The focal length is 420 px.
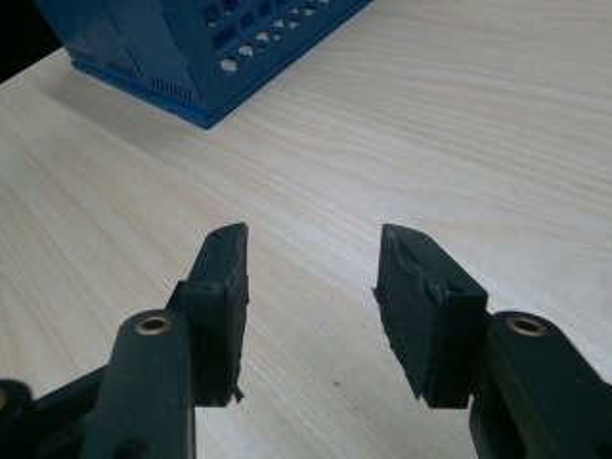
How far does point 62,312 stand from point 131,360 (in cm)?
19.3

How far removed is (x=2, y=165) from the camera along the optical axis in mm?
332

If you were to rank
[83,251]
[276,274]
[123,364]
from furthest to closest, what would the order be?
1. [83,251]
2. [276,274]
3. [123,364]

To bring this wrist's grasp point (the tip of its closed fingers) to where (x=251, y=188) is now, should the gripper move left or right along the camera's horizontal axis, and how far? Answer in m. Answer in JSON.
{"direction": "left", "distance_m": 0.034}

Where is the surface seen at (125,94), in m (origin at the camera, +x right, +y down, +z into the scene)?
(-0.163, -0.121, 0.362)

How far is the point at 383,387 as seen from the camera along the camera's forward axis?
0.162 metres

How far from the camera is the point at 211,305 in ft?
0.231

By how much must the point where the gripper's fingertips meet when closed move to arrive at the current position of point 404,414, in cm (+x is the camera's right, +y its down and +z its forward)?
(3.5, 6.1, 4.2)

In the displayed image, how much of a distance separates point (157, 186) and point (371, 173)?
13.9 cm

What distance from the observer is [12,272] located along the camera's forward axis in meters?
0.246

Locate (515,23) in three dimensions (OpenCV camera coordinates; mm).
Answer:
(146, -144, 301)

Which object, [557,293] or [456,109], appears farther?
[456,109]

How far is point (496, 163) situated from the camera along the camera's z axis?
0.222 meters

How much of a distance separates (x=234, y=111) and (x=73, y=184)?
0.129 m

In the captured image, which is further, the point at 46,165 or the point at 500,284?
the point at 46,165

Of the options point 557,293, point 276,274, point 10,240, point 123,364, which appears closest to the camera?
point 123,364

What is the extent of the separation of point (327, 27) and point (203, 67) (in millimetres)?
125

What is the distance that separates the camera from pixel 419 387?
79 mm

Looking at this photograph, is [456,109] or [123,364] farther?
[456,109]

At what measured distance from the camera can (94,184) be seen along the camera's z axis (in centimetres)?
28.5

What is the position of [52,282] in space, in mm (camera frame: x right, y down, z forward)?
(-149, 31, 233)

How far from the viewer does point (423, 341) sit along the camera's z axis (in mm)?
77

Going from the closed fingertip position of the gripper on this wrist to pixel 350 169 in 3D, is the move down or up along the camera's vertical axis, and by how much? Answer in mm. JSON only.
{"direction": "up", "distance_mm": 41}

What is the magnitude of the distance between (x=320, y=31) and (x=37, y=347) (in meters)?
0.304

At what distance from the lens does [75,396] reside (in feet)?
0.201

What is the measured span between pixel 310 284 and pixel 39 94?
38.3cm

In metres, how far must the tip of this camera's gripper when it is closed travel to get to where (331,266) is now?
0.091
